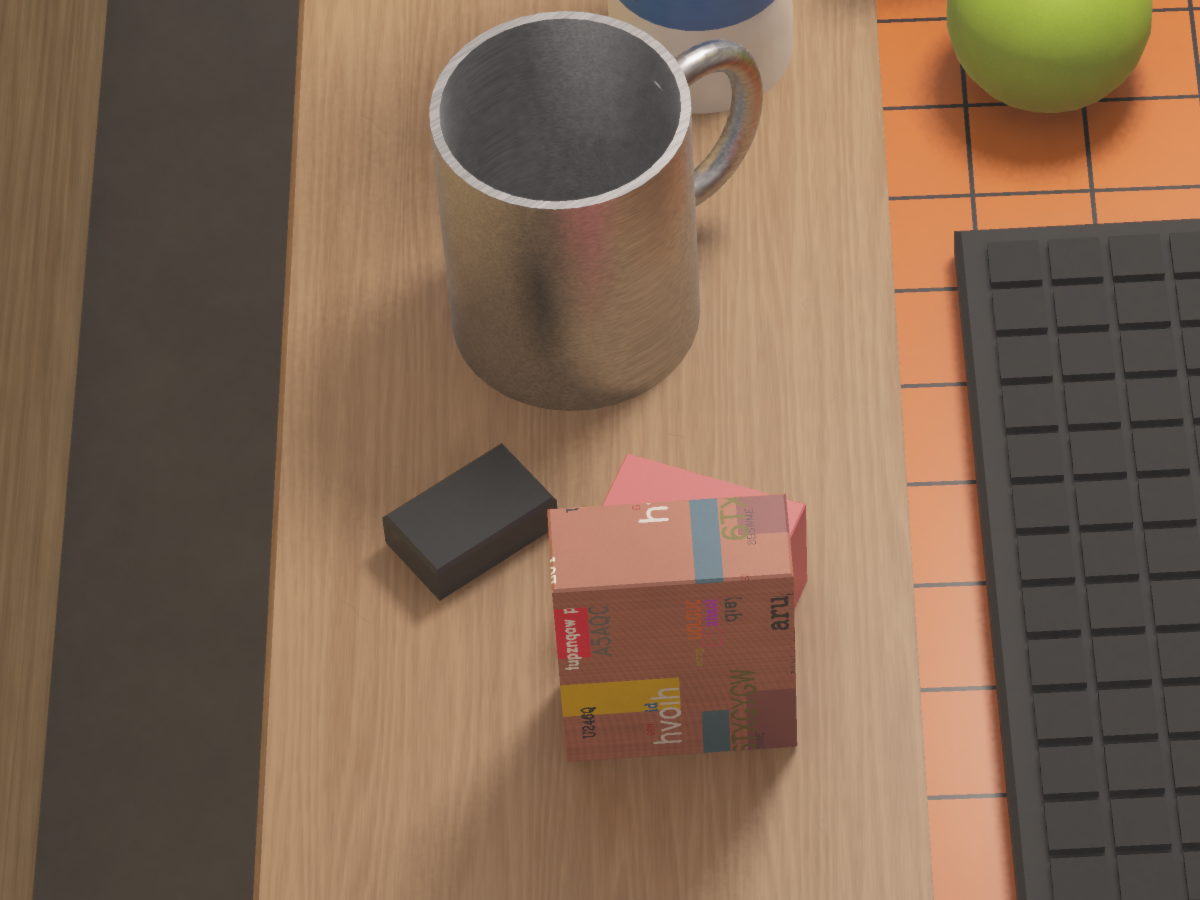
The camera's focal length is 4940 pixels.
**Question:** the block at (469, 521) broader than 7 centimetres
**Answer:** No.

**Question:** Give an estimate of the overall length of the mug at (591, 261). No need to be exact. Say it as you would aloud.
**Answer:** Twelve centimetres.

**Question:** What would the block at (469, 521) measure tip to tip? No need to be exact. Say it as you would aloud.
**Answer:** Five centimetres.

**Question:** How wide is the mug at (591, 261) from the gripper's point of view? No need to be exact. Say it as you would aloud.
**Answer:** Eight centimetres.

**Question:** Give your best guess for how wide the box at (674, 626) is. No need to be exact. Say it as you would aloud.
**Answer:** Seven centimetres.

